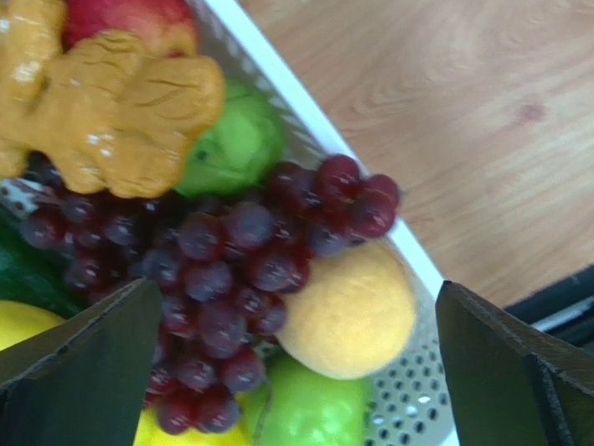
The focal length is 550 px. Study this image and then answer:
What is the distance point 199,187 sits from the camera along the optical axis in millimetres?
265

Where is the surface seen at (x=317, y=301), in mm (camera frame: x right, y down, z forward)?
(10, 39, 269)

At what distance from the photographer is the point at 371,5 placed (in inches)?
11.92

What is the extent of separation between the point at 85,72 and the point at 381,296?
16.9 cm

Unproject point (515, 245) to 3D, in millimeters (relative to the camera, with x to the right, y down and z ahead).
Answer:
(144, 15, 355)

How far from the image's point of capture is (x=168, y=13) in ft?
0.806

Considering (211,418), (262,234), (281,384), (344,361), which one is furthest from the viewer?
(281,384)

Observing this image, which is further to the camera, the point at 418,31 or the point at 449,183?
the point at 449,183

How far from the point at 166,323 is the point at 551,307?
275 millimetres

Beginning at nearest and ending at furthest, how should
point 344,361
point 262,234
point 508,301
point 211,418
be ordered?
point 262,234 < point 211,418 < point 344,361 < point 508,301

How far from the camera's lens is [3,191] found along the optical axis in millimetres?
321

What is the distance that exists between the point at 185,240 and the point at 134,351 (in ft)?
0.347

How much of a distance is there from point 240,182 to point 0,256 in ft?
0.480

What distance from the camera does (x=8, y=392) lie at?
0.249 ft

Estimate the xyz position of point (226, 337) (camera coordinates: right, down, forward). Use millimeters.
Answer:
(-30, 49, 232)

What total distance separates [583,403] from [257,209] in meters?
0.169

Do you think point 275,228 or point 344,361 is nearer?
point 275,228

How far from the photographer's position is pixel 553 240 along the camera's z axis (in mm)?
355

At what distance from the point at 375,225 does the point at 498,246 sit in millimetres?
170

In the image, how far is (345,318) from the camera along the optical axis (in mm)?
269

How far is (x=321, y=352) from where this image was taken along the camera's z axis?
0.276 metres

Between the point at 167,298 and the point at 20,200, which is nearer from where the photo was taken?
the point at 167,298

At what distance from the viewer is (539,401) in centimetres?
8.5
